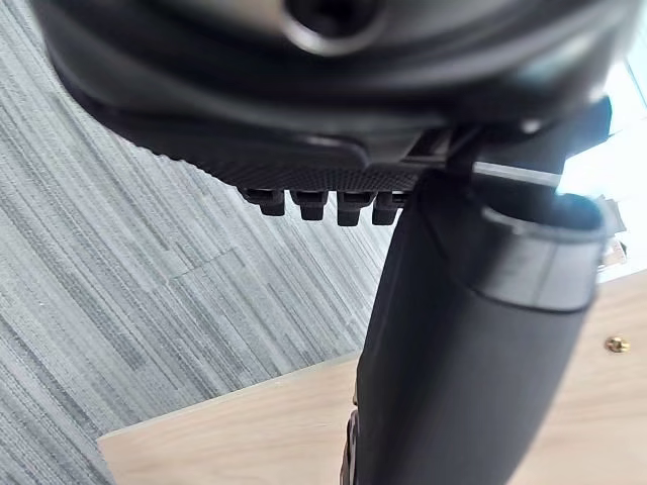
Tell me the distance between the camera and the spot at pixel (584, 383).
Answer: ~17.9 cm
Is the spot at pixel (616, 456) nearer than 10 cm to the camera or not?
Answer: No
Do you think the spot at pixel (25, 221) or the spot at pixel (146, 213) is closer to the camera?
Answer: The spot at pixel (25, 221)
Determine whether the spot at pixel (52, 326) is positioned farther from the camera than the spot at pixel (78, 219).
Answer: No
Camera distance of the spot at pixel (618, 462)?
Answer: ~17.5 cm
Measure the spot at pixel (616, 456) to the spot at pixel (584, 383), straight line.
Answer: ~4.7 cm
